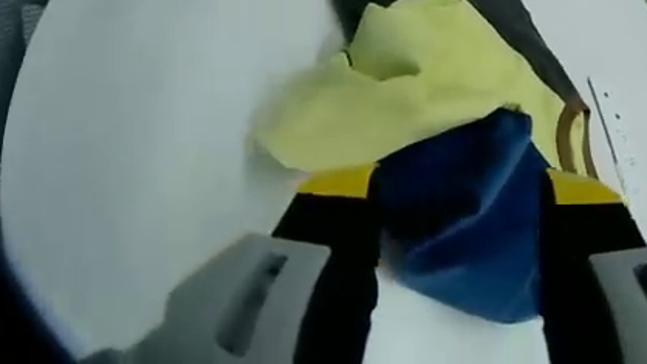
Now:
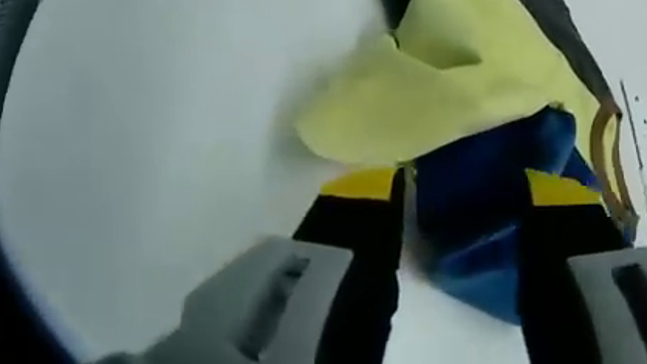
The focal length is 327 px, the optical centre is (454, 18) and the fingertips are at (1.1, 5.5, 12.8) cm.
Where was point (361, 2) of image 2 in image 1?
[320, 20]
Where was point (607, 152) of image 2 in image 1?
[576, 149]
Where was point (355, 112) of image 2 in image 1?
[314, 124]
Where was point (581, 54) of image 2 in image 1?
[543, 56]
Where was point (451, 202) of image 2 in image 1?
[410, 201]
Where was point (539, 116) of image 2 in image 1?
[493, 118]
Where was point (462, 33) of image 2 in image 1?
[413, 45]
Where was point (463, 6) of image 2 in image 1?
[415, 20]
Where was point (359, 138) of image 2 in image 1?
[320, 148]
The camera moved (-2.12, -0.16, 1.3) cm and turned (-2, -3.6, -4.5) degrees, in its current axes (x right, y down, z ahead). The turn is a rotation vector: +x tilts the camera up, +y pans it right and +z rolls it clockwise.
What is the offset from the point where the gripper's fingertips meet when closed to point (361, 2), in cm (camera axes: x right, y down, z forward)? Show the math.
Match in image 1: (320, 20)
Lens distortion: too large to triangulate
Estimated depth: about 22.2 cm
Right of the camera: about -6.5 cm
Down from the camera: about -1.1 cm
From the fingertips = (right, down, depth) - fingertips = (-6.5, -1.1, 22.2) - (1.1, 5.5, 12.8) = (-7.6, -6.6, 9.4) cm
Between the fingers? no
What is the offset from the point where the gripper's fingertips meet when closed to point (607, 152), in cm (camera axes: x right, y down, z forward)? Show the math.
Match in image 1: (576, 149)
Lens distortion: too large to triangulate
Estimated depth: about 28.5 cm
Right of the camera: about 15.4 cm
Down from the camera: about 13.6 cm
From the fingertips = (right, down, depth) - fingertips = (15.4, 13.6, 28.5) - (1.1, 5.5, 12.8) = (14.3, 8.1, 15.7) cm
Between the fingers? no
